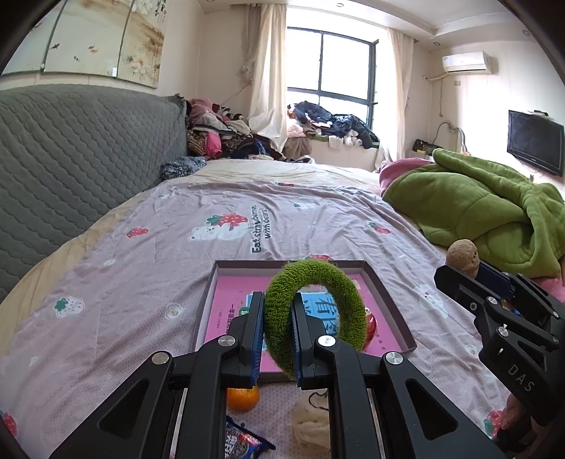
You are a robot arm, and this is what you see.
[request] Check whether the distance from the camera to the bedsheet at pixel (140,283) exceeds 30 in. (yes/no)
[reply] No
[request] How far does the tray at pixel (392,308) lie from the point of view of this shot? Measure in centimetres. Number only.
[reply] 30.7
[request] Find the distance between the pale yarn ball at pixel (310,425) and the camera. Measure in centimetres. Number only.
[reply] 13.9
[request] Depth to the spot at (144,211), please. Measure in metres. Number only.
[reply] 0.618
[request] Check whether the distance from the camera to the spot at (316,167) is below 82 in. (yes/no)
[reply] Yes
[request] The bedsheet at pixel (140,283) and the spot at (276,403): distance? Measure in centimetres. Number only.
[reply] 31.7
